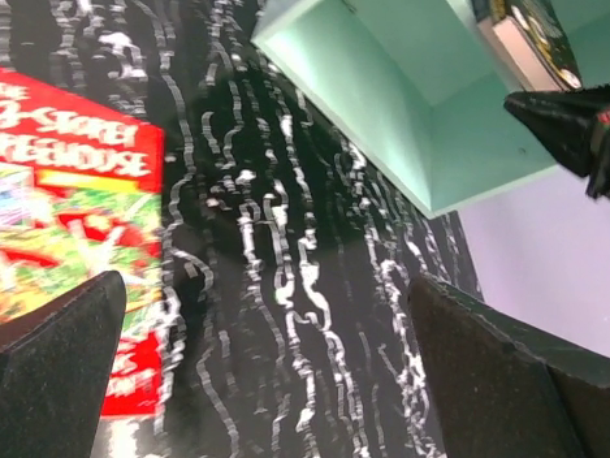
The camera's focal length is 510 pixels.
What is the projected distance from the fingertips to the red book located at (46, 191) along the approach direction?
Roughly 12 cm.
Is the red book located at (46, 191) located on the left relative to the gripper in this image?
yes
